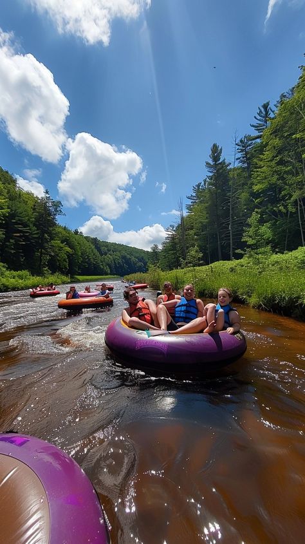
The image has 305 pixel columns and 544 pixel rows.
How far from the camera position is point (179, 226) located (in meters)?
38.7

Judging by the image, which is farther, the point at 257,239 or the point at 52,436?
the point at 257,239

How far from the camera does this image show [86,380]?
350 centimetres

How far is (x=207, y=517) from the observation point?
1.51m

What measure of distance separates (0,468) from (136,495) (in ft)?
3.19

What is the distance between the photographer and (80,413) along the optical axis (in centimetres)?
269

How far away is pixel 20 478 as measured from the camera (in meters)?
1.21

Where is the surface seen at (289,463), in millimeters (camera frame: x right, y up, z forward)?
(1106, -1544, 1884)

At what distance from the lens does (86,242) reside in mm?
76625

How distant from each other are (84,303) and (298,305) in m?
7.59

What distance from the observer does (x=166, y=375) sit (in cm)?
352

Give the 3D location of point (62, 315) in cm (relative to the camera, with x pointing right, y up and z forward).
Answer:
(-356, -171, 928)

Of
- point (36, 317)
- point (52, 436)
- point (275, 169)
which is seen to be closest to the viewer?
point (52, 436)

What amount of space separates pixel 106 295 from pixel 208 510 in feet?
30.7

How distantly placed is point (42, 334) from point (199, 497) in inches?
224

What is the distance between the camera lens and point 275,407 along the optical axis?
106 inches

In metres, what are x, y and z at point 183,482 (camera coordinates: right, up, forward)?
(0.23, -1.58, 1.76)

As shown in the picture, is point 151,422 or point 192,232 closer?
point 151,422

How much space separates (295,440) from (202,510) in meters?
1.17

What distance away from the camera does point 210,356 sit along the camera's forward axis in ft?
10.9

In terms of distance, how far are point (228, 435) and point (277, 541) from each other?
35.3 inches

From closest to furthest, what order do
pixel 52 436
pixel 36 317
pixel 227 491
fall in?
pixel 227 491
pixel 52 436
pixel 36 317

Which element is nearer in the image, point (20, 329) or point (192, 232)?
point (20, 329)
